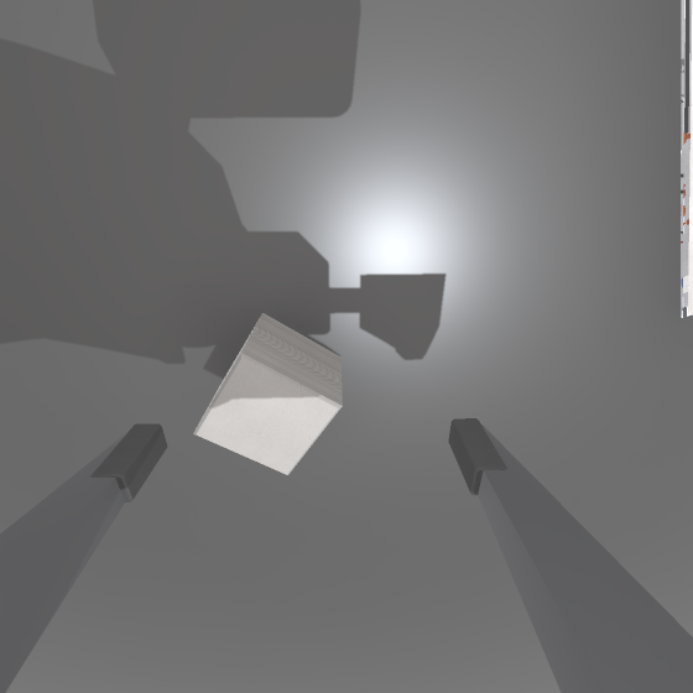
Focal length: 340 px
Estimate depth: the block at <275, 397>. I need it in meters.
0.108 meters
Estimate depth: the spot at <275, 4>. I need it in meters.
0.094 meters
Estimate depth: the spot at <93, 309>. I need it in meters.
0.131 meters
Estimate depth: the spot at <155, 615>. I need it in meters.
0.222 meters
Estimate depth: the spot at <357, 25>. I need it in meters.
0.097 meters
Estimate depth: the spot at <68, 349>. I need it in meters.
0.138 meters
